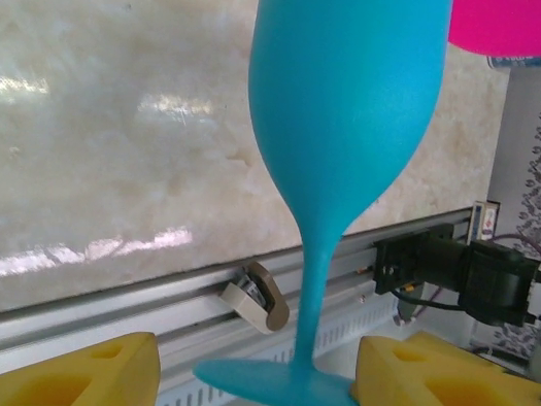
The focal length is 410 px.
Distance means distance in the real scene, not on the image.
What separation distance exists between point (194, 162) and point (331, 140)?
0.562 ft

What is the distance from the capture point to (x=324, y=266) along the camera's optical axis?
0.145 meters

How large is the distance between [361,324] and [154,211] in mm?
331

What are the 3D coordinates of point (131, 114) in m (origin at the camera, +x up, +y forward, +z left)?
(0.055, 0.251, 0.087)

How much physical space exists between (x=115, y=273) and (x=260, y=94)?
6.85 inches

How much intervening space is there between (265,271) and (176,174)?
0.369 feet

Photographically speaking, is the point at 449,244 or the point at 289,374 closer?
the point at 289,374

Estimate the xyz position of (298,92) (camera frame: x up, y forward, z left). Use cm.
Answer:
(3.8, 13.9, -0.9)

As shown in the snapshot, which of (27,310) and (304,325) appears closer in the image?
(304,325)

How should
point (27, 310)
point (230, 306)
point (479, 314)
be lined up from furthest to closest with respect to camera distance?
1. point (479, 314)
2. point (230, 306)
3. point (27, 310)

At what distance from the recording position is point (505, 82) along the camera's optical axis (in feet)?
2.221

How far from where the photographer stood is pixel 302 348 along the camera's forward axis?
139 millimetres

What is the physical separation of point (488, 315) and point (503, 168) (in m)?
0.408

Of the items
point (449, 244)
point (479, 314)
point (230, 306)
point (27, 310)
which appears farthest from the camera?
point (449, 244)

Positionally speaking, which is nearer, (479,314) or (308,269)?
(308,269)

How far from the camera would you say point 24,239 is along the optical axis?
22.1 cm

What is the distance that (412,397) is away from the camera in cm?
6.4

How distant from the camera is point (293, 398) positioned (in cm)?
11.2

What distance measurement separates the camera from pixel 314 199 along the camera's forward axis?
0.145 metres

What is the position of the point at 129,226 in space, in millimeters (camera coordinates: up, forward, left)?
(-15, 265, 93)

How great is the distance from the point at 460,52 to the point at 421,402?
0.580 metres

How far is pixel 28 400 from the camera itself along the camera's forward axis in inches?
2.61

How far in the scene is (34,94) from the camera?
0.211 metres
